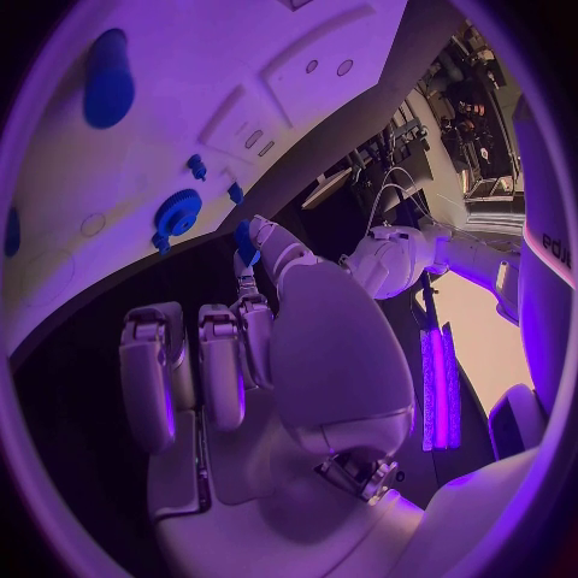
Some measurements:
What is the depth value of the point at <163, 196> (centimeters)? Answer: 13.0 centimeters
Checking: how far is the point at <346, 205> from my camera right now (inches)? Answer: 89.2 inches
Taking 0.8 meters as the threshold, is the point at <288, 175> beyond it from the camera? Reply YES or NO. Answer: NO
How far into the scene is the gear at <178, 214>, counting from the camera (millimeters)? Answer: 157 millimeters
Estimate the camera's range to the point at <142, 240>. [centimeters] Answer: 15.2 centimeters
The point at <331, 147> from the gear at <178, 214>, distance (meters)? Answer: 0.393 meters
